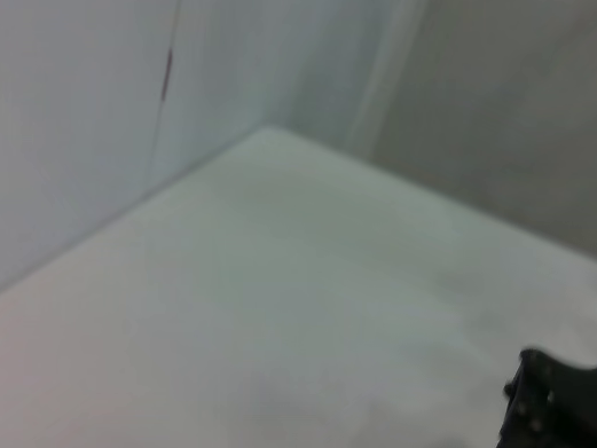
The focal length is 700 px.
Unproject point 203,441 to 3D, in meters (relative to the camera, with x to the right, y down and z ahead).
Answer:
(-0.059, 0.136, 0.441)

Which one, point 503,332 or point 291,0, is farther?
point 291,0

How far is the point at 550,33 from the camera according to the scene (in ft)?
4.649

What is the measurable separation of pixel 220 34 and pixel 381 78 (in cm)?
75.1

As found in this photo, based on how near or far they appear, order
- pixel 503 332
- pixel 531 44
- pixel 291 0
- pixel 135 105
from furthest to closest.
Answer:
pixel 531 44
pixel 291 0
pixel 503 332
pixel 135 105

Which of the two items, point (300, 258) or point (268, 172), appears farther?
point (268, 172)

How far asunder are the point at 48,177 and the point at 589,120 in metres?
1.250

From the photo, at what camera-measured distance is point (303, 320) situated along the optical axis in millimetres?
566

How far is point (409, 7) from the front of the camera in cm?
129.6

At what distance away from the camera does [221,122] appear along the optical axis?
2.379 feet

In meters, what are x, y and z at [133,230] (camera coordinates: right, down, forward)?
(-0.141, 0.006, 0.601)

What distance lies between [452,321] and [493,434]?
0.124 meters

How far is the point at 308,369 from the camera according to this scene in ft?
1.709

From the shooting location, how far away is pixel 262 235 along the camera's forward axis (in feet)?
2.138

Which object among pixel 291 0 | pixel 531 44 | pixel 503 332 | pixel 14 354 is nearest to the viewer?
pixel 14 354

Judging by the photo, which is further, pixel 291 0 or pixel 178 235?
pixel 291 0

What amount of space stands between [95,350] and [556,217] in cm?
128.4

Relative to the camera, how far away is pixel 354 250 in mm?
674

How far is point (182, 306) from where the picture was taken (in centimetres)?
53.9

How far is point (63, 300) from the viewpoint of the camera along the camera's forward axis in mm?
508

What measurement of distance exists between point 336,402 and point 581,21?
116.6 cm

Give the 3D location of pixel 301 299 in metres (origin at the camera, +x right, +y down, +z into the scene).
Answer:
(0.003, 0.064, 0.587)

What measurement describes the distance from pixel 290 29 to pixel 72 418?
1.647 feet
